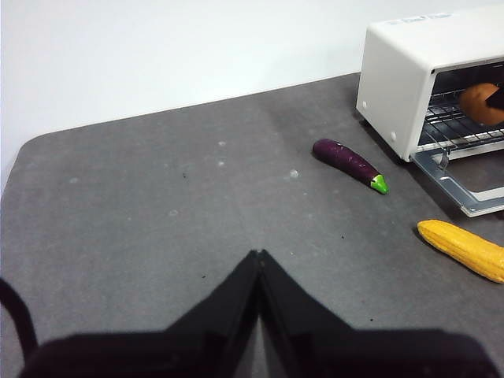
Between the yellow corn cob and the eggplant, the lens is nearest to the yellow corn cob.
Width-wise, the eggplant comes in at 0.04 meters.
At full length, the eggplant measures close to 0.15 meters.
